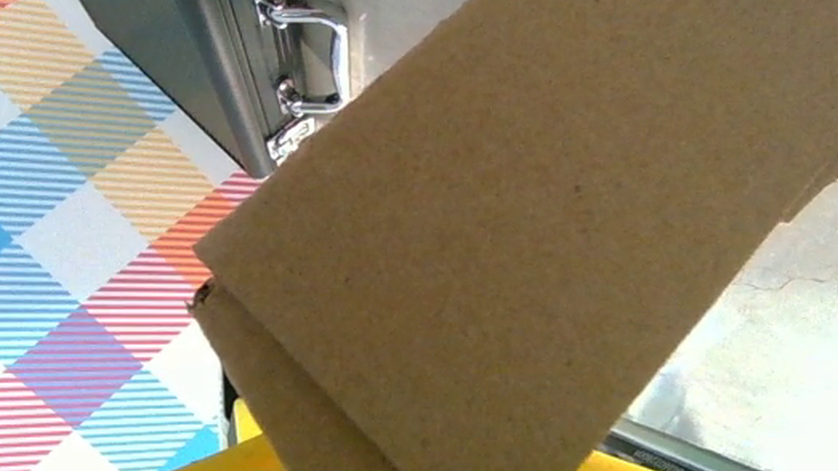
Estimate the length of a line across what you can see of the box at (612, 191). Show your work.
Actual span ≈ 4.5 cm
Edges: (434, 31), (721, 289)
Span in pixels = √((721 - 434)² + (289 - 31)²) = 386 px
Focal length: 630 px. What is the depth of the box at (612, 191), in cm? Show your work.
Distance from the camera = focal length · actual span / span in pixels = 630 · 4.5 / 386 = 7.3 cm
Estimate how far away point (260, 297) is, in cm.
6.8
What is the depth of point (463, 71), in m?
0.07
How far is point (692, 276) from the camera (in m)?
0.07
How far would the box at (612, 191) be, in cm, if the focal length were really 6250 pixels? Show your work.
Distance from the camera = focal length · actual span / span in pixels = 6250 · 4.5 / 386 = 72.9 cm
